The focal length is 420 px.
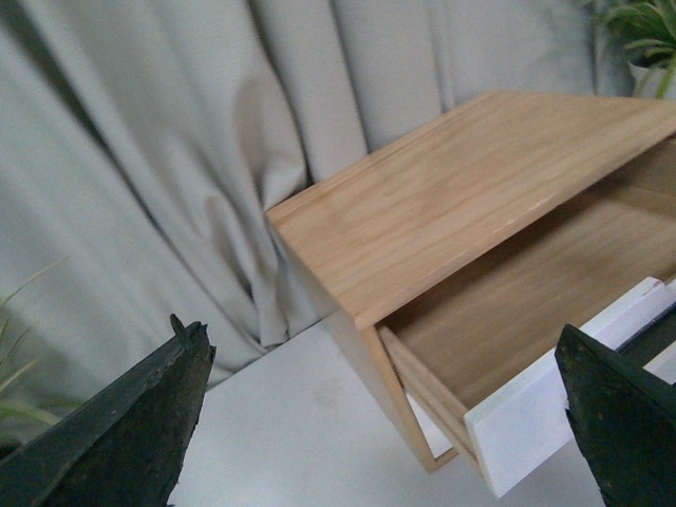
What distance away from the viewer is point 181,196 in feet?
1.50

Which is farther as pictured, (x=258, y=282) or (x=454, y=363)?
(x=258, y=282)

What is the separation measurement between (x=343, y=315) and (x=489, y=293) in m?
0.14

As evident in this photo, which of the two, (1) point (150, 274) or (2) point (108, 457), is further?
(1) point (150, 274)

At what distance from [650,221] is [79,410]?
455 mm

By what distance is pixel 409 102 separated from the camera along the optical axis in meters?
0.54

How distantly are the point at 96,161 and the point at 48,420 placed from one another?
34.5 centimetres

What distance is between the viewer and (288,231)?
1.472 ft

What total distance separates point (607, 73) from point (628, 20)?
0.240 ft

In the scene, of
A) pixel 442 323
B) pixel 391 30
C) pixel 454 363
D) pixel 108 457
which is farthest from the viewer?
pixel 391 30

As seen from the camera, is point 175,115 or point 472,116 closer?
point 175,115

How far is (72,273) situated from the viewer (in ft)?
1.54

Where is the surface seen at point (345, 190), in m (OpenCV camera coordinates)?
(0.009, -0.078, 0.480)

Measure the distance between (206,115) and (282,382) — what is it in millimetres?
353

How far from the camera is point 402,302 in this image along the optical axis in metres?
0.30

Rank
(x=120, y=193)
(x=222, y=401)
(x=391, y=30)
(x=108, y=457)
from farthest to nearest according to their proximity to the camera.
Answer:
(x=222, y=401) → (x=391, y=30) → (x=120, y=193) → (x=108, y=457)

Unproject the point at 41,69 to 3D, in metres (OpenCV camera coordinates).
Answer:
(-0.266, -0.171, 0.375)

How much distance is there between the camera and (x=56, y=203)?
43.1 cm

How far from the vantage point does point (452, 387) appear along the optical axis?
320mm

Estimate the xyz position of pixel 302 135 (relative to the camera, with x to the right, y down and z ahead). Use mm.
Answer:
(-42, -148, 503)

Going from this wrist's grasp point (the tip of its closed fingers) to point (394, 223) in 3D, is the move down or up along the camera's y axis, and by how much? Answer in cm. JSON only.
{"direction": "up", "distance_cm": 5.4}

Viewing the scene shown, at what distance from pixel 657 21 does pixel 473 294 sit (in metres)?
0.53

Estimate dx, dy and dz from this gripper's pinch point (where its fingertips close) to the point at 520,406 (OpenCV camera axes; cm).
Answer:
(8.7, 5.6, 11.8)

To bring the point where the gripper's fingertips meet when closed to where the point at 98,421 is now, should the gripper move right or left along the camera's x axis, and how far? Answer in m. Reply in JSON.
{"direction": "left", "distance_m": 0.047}

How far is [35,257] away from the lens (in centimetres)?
44.4

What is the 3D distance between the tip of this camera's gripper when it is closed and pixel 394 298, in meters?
0.20

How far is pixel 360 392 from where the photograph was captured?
514 millimetres
